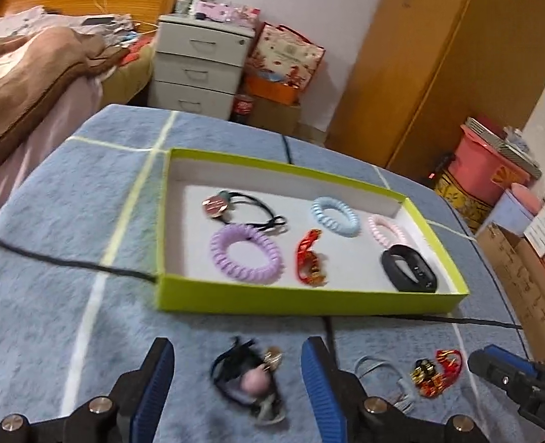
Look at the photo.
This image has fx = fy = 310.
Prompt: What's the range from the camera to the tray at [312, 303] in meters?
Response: 0.197 m

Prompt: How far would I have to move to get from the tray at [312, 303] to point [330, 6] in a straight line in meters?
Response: 1.809 m

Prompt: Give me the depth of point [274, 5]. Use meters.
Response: 1.426 m

